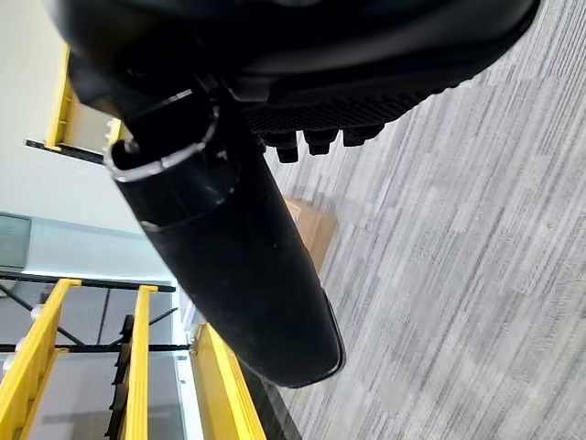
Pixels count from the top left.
Operator: Give me the range from the camera to the surface at (399, 260). Measure in centimetres.
Robot: 84.6 centimetres or so.
Operator: in the picture how much farther away the surface at (374, 202) is than the surface at (459, 243)
Measure in centimetres.
Robot: Something like 30.0 centimetres.
Operator: distance camera the surface at (438, 409)
Measure in centimetres.
Robot: The surface at (438, 409) sits about 66.3 centimetres away.
Operator: farther from camera: the surface at (561, 166) or the surface at (402, 157)?
Robot: Looks like the surface at (402, 157).
Operator: Depth of the surface at (357, 271) from the viewer? Measure in centimetres.
Robot: 100.1 centimetres from the camera.
